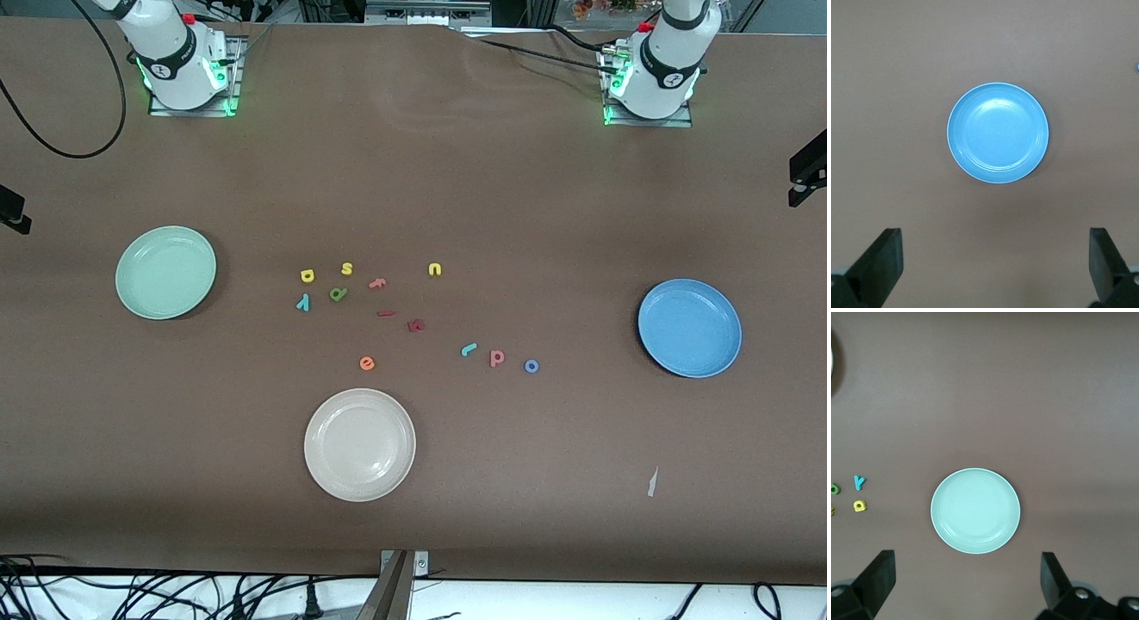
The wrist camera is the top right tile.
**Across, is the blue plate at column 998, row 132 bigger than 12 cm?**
yes

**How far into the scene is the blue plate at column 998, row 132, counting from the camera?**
0.630 m

